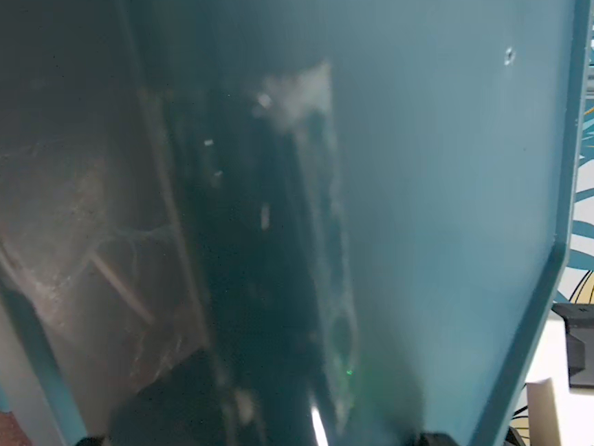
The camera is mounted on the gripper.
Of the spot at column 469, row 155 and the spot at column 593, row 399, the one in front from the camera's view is the spot at column 469, row 155.
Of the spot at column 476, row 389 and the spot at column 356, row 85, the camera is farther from the spot at column 476, row 389.
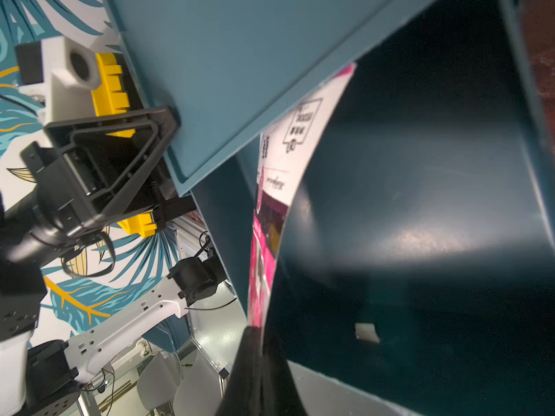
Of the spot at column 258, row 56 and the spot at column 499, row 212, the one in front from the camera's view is the spot at column 258, row 56.
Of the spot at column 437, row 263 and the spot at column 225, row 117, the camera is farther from the spot at column 437, row 263.
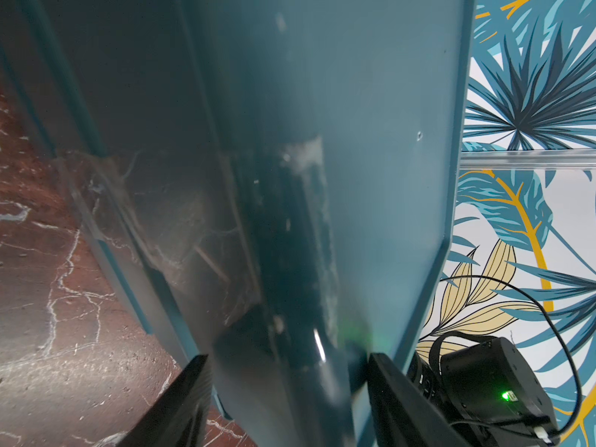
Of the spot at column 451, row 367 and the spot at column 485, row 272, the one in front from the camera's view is the spot at column 451, row 367.
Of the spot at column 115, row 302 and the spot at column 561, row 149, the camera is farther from the spot at column 561, row 149.
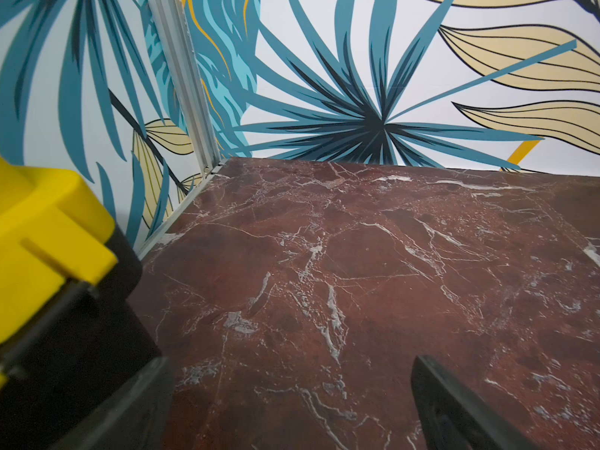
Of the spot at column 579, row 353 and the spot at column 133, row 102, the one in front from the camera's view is the spot at column 579, row 353.
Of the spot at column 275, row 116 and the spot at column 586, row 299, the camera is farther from the spot at column 275, row 116.
